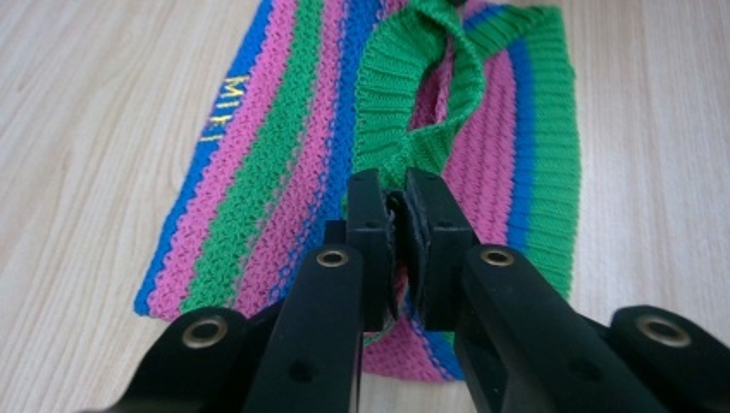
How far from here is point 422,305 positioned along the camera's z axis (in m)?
0.08

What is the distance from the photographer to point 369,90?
0.13 metres

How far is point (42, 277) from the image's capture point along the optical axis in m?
0.17

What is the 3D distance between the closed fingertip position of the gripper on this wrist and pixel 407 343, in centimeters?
3.9

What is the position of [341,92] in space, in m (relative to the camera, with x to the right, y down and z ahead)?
(-0.009, -0.043, 0.139)

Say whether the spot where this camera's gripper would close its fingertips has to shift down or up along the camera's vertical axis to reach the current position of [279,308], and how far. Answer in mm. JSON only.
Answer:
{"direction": "down", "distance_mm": 17}

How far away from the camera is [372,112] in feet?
0.44

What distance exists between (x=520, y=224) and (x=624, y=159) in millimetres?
47

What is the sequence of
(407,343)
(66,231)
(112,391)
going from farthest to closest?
(66,231) → (112,391) → (407,343)

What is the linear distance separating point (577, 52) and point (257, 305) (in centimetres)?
16.3

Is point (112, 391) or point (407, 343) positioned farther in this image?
point (112, 391)

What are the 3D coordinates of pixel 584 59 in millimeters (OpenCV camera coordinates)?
(93, -63, 158)

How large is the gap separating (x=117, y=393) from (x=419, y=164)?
0.471ft

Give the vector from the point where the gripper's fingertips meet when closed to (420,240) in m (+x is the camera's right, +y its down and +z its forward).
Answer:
(0.003, 0.006, -0.027)

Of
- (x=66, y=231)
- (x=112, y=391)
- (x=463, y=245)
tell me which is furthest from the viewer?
(x=66, y=231)

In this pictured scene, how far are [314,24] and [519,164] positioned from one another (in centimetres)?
9.7

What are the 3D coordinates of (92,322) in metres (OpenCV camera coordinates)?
(-0.115, 0.049, 0.156)

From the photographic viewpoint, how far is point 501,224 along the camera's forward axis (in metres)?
0.14

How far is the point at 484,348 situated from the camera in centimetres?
7.1

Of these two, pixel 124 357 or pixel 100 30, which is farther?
pixel 100 30

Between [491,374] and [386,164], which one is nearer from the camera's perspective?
[491,374]

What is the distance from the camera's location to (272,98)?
0.14 metres

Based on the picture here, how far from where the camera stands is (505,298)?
0.206ft

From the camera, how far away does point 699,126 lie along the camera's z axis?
13.8 centimetres

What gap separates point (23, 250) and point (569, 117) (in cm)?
25.5

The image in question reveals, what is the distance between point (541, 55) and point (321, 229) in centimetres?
12.2

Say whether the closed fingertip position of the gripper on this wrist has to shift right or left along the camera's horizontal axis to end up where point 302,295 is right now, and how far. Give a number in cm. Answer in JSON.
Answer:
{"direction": "left", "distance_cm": 2.1}
